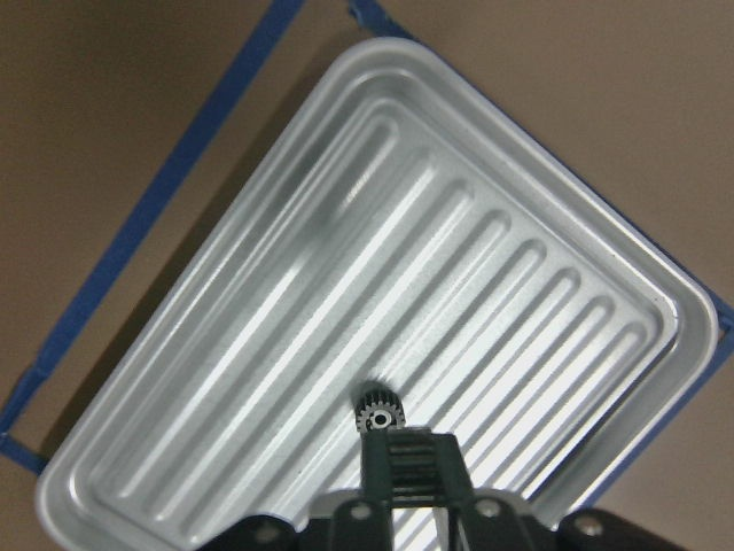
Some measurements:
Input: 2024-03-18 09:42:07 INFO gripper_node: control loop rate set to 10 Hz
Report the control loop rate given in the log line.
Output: 10 Hz
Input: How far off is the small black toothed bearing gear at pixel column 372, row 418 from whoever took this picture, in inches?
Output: 8.9 inches.
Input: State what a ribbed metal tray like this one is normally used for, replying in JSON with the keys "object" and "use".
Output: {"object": "ribbed metal tray", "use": "holding or carrying items, or baking and roasting food"}
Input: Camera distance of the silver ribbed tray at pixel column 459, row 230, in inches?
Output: 8.7 inches.
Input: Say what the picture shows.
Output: The picture shows a black gripper over a ribbed silver tray that holds a small toothed gear.
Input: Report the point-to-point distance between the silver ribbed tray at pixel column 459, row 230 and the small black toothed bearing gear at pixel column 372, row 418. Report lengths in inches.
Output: 3.4 inches.
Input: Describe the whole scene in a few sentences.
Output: A silver metal tray with raised ribs sits on a brown surface, with strips of blue tape around it. A small dark gear with a pale toothed face rests on the tray, just beyond the tip of a black gripper that reaches in from the bottom of the picture.
